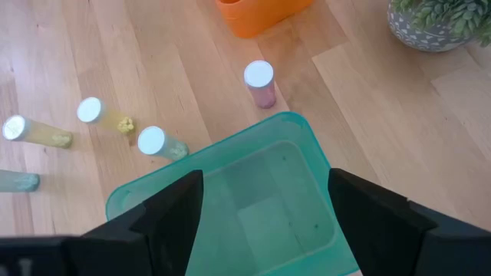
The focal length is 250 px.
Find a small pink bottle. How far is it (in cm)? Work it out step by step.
Pixel: (258, 73)
Endpoints: (248, 85), (273, 83)
Size in pixels = sqrt((273 - 248)^2 + (85 - 83)^2) = 25 px
Physical size: about 2.3 cm
Distance = focal length * physical size / size in pixels = 250 * 2.3 / 25 = 23.0 cm
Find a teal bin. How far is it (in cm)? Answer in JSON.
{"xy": [270, 234], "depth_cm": 24.6}
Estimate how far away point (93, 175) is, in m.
0.295
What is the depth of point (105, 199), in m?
0.287
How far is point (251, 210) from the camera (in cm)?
25.5
